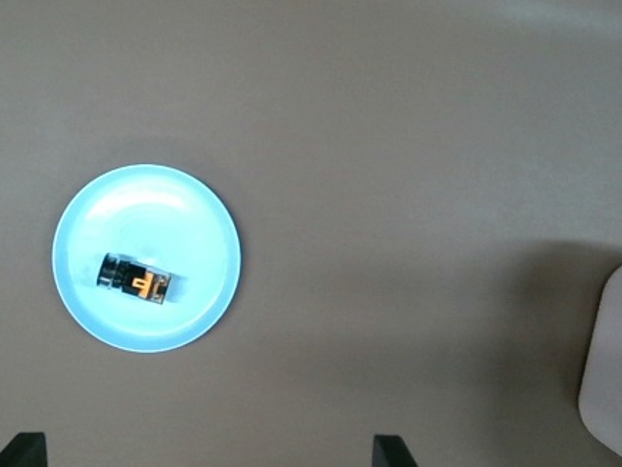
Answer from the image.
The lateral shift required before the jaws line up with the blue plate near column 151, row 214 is 8.3 cm to the left.
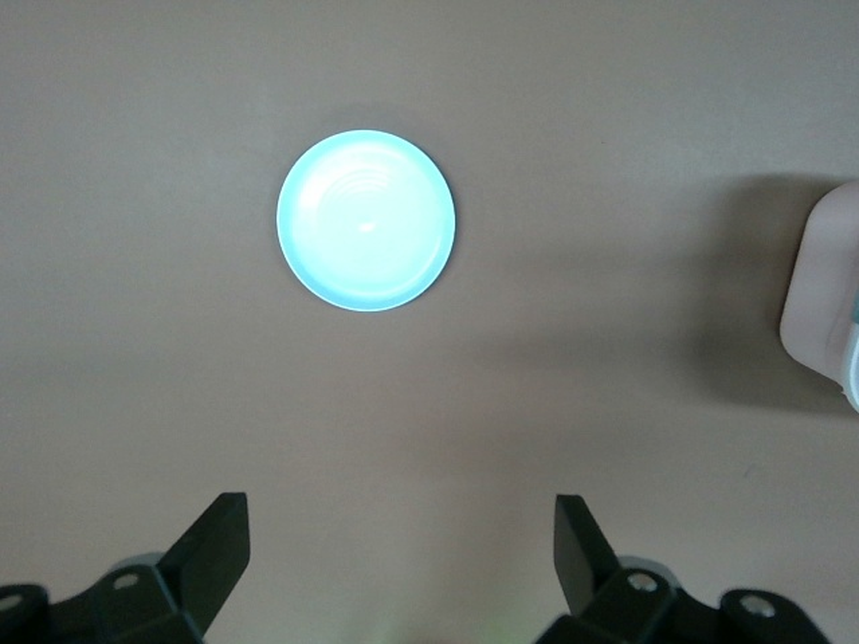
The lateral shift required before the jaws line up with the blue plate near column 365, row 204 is 6.2 cm to the left.
